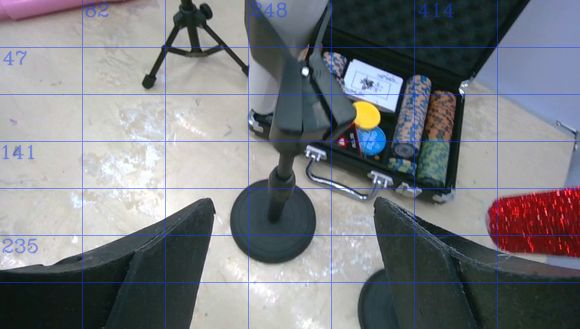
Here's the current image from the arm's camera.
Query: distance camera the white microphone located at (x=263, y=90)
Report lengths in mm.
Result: 226
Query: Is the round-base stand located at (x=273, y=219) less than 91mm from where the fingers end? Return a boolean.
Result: false
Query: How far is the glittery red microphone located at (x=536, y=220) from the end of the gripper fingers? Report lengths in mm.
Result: 142
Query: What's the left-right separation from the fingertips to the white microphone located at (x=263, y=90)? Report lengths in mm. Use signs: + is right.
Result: -23
